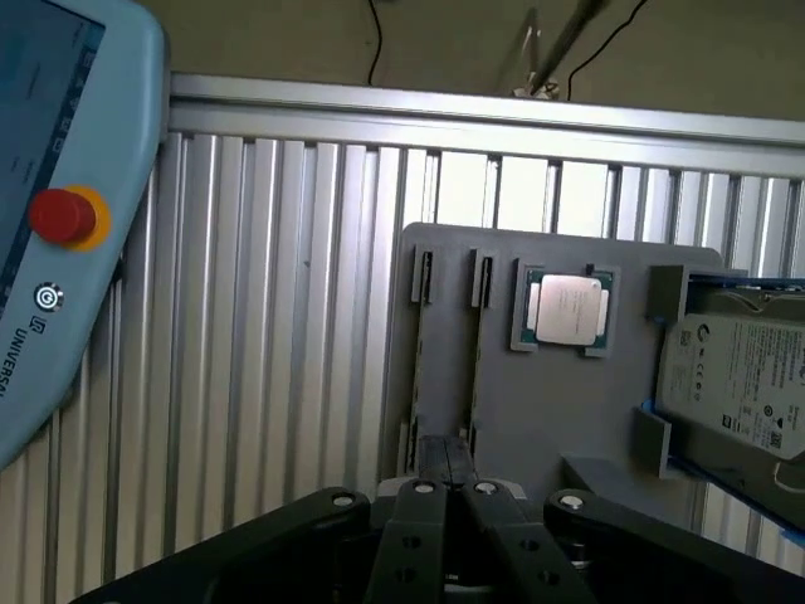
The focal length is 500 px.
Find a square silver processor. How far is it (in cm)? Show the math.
Position in the image: (574, 305)
Edges: (538, 307), (605, 313)
Size in pixels = sqrt((605 - 538)**2 + (313 - 307)**2) = 67 px
Actual size ~ 4.2 cm
Distance from the camera = focal length * actual size / size in pixels = 500 * 4.2 / 67 = 31.3 cm
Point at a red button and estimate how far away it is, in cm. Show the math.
Position in the image: (59, 214)
Edges: (62, 190), (62, 243)
Size in pixels = 243 - 190 = 53 px
Actual size ~ 2.8 cm
Distance from the camera = focal length * actual size / size in pixels = 500 * 2.8 / 53 = 26.4 cm
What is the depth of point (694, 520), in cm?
33.5
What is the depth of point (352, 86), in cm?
31.9
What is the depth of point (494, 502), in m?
0.10
